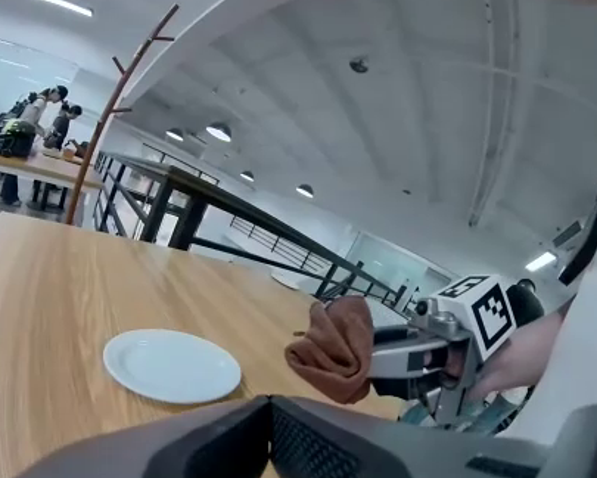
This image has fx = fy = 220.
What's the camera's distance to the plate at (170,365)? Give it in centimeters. 21.3 cm
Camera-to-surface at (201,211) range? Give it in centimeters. 84.5 cm
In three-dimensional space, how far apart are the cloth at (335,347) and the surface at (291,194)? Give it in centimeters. 638.4 cm
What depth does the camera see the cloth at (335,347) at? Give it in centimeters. 16.3 cm
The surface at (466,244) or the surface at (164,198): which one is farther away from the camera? the surface at (466,244)
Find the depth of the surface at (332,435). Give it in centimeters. 4.5 cm
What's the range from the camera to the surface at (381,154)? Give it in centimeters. 458.7 cm
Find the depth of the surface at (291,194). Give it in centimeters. 639.5 cm
